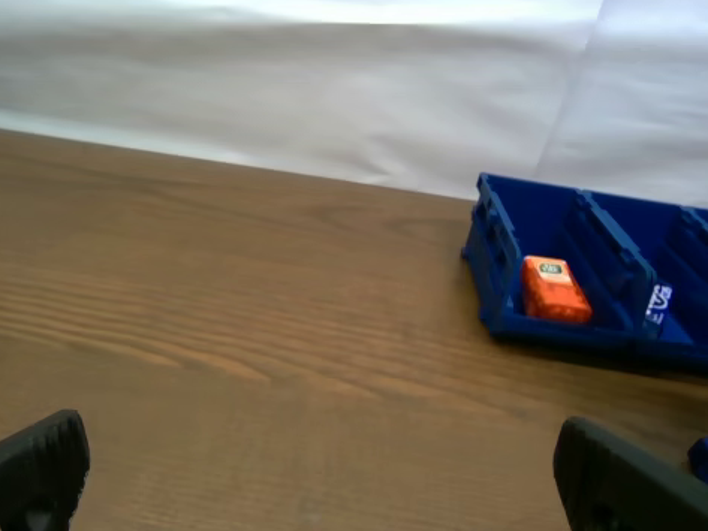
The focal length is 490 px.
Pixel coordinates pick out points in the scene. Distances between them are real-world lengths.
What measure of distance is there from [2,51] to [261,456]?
1.886ft

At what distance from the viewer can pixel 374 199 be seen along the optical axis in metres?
0.581

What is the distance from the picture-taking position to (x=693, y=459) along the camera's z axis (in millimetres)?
317

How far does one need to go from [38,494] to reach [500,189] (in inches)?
17.68

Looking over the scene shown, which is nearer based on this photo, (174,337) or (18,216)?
(174,337)

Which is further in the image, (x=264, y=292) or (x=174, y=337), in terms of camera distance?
(x=264, y=292)

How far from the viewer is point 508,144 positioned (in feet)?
1.870

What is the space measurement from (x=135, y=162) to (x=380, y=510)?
488mm

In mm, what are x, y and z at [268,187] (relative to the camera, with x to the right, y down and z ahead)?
(-101, -91, 563)

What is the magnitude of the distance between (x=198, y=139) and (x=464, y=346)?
402 mm

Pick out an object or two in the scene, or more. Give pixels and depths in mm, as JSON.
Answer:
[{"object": "orange candy", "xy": [554, 289], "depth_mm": 390}, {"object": "tray", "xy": [621, 272], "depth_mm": 385}]

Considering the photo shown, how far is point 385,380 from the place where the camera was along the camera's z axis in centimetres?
33.8

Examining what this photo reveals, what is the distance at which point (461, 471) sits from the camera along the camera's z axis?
11.36 inches

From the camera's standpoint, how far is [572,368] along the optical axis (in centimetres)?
38.4

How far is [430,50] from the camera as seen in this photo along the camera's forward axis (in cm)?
51.8

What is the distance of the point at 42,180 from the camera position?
49.7 cm

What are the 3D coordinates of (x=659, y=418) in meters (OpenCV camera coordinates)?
(0.211, 0.106, 0.355)

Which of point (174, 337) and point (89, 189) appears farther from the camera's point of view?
point (89, 189)
